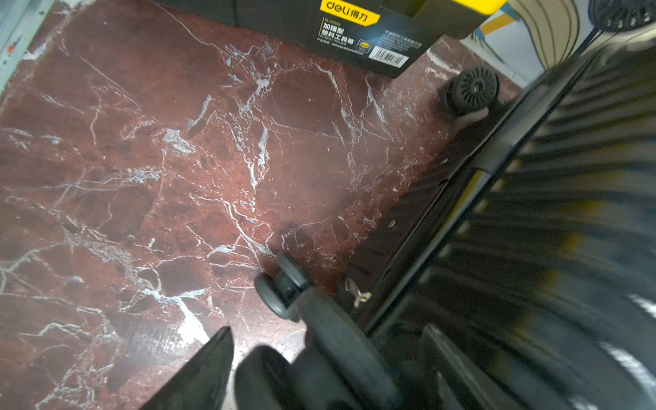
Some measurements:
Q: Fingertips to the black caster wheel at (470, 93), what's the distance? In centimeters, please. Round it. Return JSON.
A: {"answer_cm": 33}
